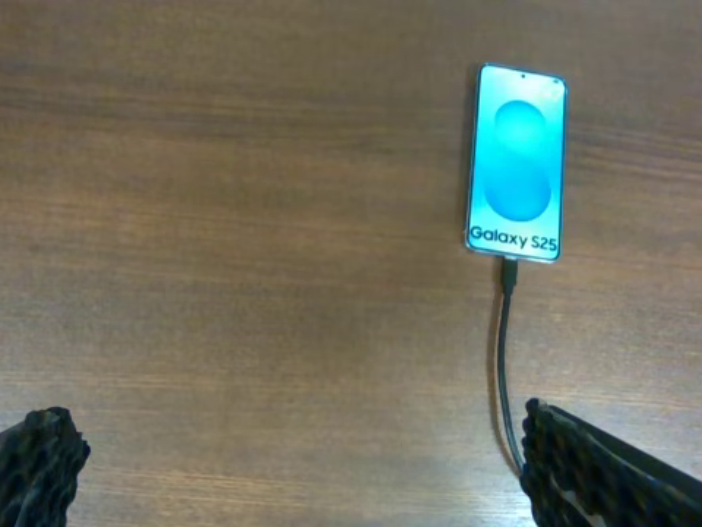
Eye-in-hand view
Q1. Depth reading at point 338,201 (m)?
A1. ~0.331 m.

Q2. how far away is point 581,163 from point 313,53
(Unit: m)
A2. ~0.218 m.

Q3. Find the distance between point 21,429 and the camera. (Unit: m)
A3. ~0.076 m.

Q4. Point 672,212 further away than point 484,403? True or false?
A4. True.

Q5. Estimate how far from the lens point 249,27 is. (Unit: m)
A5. ~0.341 m.

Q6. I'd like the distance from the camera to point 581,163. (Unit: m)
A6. ~0.376 m.

